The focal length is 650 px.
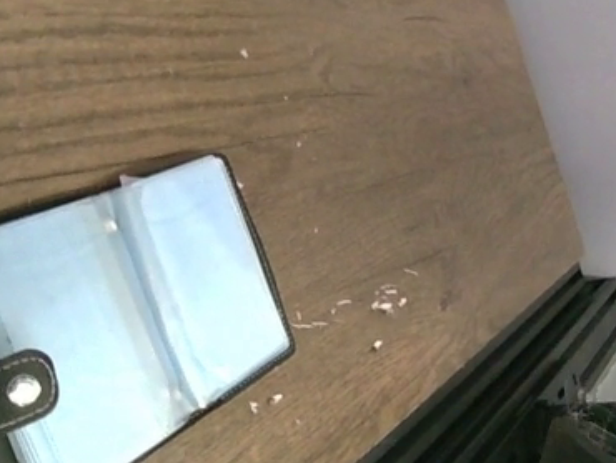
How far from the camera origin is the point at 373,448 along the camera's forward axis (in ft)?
1.18

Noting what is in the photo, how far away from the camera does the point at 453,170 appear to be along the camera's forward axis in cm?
50.8

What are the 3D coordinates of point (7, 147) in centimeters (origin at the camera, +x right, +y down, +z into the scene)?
(-11.1, -3.1, 23.3)

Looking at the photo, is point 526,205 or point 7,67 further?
point 526,205

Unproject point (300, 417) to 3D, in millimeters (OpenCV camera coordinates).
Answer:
(-4, 91, 321)

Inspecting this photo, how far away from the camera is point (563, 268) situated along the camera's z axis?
637mm

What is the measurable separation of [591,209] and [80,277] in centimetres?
63.5

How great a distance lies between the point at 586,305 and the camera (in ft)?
2.17

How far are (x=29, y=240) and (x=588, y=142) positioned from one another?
0.64 meters

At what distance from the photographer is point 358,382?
1.188 feet

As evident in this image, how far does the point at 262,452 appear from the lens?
29.6cm

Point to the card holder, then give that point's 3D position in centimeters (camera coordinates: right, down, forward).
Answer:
(117, 320), at (-7.2, 3.3, 24.1)

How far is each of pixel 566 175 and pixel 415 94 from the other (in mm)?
326

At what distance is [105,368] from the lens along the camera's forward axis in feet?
0.76

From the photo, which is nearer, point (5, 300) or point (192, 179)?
point (5, 300)

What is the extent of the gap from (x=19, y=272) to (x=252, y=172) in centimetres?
14.3

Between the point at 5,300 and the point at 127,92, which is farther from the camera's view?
the point at 127,92

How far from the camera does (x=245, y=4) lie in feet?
1.18
